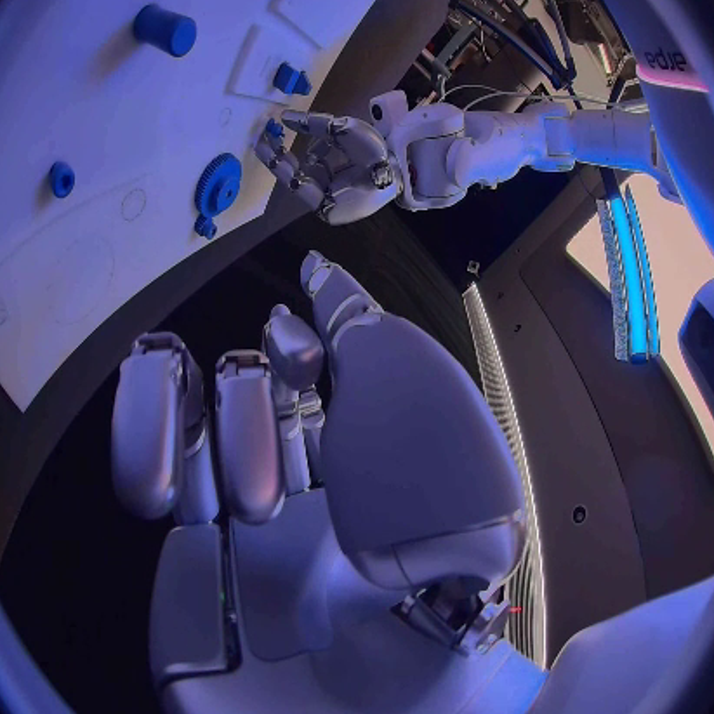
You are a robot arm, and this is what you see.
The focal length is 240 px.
Camera-to-point (150, 205) range?
0.130 m.
How far into the scene is point (549, 224), counting from the camera?
2.182 m.
Estimate depth: point (221, 183).
0.187 m.
Range to point (218, 119)?
0.139 m.
please estimate depth for point (249, 120)
0.176 m.
point (259, 112) further than 0.36 m from cam
(yes/no)
No.
So how far away from us is point (197, 204) in this picture?
0.183 m.
